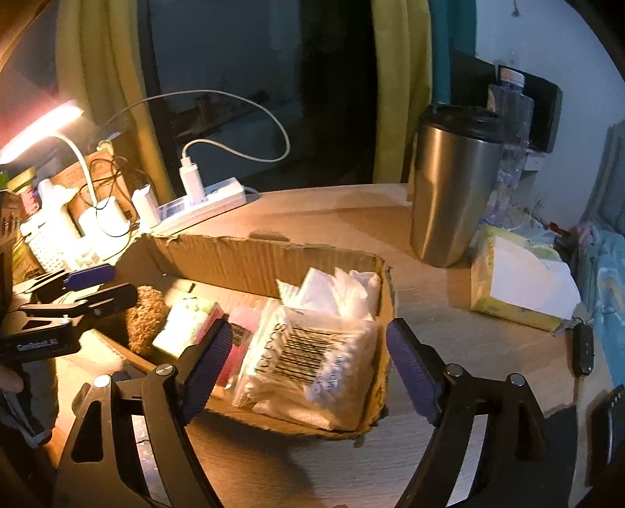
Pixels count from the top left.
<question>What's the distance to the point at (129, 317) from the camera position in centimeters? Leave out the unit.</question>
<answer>18.0</answer>
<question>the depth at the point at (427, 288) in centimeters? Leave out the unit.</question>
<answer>22.7</answer>
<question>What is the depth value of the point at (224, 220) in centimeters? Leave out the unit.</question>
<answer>35.7</answer>
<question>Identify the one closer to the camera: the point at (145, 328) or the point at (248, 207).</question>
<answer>point at (145, 328)</answer>
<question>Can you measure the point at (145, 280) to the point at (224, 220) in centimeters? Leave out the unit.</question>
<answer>16.0</answer>
